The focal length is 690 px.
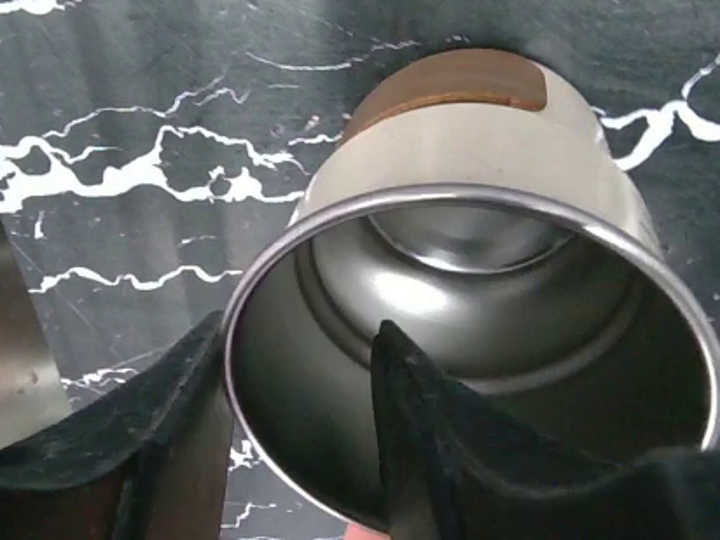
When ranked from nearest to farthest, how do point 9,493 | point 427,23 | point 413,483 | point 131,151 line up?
1. point 9,493
2. point 413,483
3. point 427,23
4. point 131,151

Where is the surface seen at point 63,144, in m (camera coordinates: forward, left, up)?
(0.191, 0.086, 0.036)

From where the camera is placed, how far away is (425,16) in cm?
15.7

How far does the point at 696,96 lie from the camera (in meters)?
0.16

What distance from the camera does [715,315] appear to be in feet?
0.64

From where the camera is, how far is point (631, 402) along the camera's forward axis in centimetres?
13.5

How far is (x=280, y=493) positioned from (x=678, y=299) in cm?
21.2

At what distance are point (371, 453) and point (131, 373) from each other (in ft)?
0.44

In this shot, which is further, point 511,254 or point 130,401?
point 511,254

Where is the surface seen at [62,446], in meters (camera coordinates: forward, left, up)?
(0.074, 0.033, -0.019)

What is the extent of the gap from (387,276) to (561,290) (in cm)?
4.0

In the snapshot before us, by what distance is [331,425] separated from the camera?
142 millimetres

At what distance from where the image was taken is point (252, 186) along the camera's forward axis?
0.626 feet

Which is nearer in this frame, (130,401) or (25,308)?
(130,401)

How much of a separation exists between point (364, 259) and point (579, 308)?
49mm

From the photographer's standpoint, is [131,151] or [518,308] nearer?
[518,308]

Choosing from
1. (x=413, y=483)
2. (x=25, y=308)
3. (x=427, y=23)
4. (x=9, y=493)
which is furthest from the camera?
(x=25, y=308)

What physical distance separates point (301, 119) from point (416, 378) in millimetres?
94

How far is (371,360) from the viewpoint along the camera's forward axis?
15.3 centimetres

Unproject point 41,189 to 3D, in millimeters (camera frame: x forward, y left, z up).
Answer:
(202, 98, 24)

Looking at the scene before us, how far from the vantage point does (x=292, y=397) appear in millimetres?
137

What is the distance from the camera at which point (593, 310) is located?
0.499 feet

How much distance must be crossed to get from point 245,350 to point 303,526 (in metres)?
0.19
